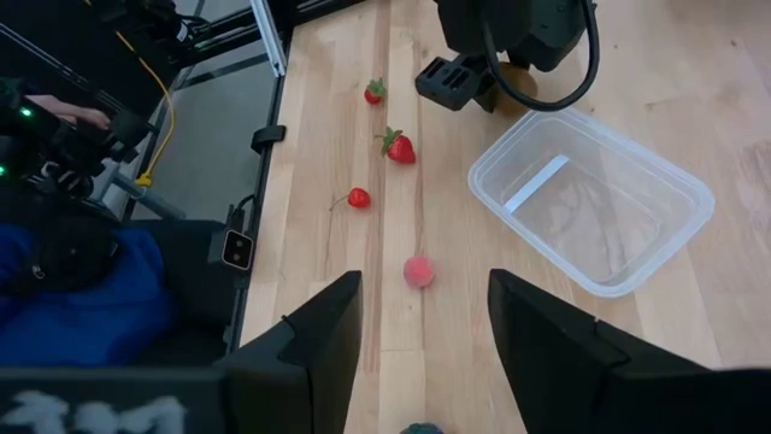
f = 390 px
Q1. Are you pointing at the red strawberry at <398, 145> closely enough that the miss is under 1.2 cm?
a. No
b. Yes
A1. a

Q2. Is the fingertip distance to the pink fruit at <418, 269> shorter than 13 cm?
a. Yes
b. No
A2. b

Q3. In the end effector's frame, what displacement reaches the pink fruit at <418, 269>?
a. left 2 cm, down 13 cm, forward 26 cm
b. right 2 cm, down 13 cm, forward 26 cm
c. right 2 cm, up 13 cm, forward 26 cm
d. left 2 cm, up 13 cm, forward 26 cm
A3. b

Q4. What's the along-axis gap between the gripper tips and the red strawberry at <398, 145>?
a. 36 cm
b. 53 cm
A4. a

